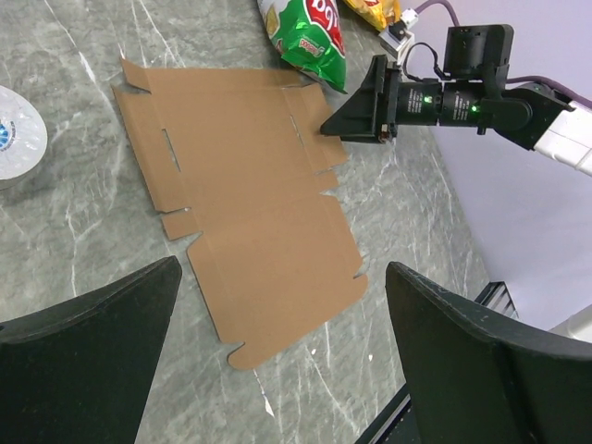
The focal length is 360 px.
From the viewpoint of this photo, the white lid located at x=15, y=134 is 256 millimeters away.
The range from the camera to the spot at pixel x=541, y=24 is 624 millimeters.
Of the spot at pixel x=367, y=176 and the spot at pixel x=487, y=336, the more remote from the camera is the spot at pixel x=367, y=176.
